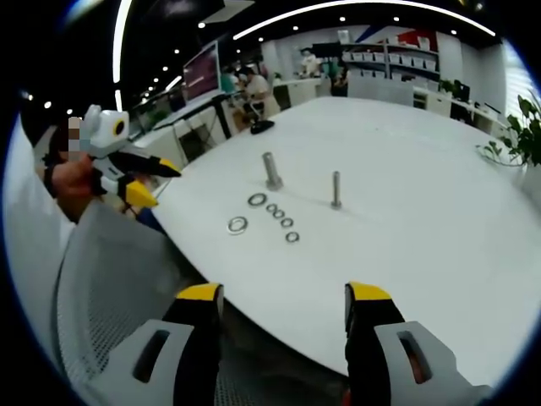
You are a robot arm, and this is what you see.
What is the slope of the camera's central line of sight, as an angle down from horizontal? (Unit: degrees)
39°

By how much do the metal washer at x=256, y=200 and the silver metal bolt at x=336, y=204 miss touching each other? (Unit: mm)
115 millimetres

